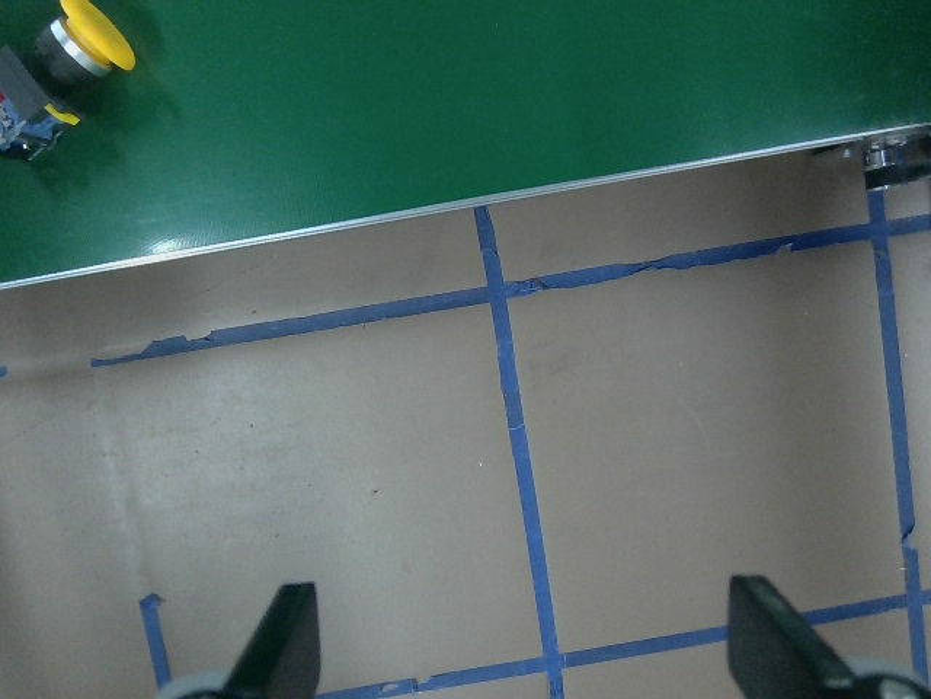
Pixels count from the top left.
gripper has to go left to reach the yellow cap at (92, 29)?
yes

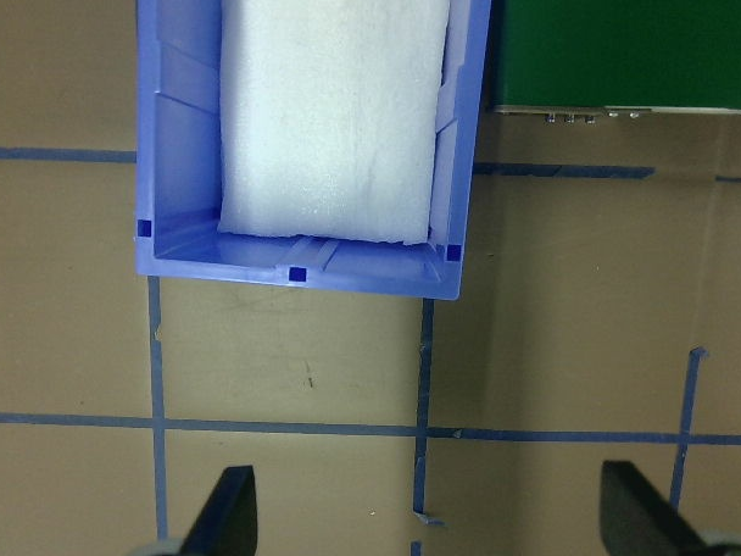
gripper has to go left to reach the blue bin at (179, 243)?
yes

